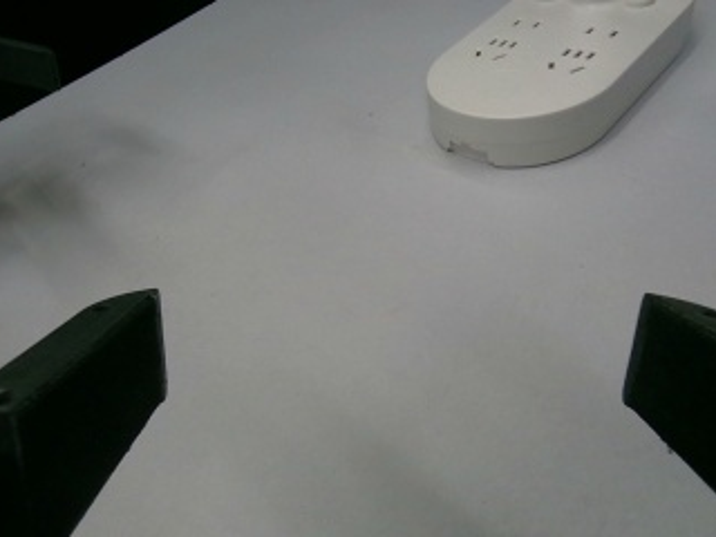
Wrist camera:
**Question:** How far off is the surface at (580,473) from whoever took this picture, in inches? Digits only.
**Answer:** 5.9

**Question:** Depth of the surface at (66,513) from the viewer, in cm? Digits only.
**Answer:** 6.3

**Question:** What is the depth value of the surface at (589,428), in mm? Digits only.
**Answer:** 158

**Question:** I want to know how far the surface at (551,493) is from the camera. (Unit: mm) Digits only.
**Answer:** 148

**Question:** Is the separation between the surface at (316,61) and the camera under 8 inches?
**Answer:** No

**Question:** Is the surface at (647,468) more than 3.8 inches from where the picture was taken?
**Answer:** Yes

